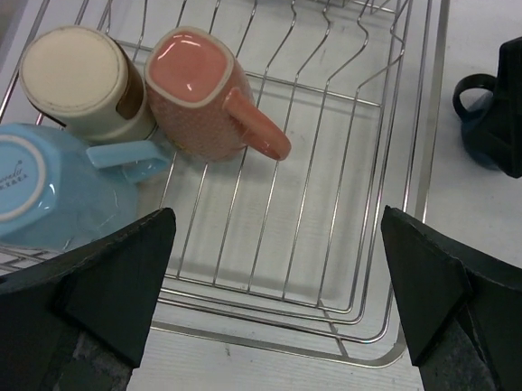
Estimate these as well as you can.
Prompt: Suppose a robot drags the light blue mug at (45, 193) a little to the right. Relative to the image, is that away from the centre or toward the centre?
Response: toward the centre

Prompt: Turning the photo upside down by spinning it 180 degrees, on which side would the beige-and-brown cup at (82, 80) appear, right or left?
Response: right

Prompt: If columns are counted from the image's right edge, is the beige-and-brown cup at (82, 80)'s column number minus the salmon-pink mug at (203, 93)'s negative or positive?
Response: positive

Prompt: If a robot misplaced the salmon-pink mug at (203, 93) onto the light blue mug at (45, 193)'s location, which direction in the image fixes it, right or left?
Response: right

